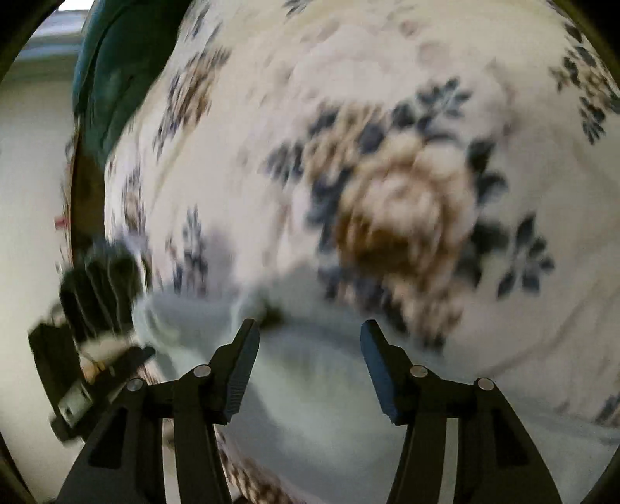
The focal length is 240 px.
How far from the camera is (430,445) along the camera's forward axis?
0.132 ft

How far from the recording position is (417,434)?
45mm

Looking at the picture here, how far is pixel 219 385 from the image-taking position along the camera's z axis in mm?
71
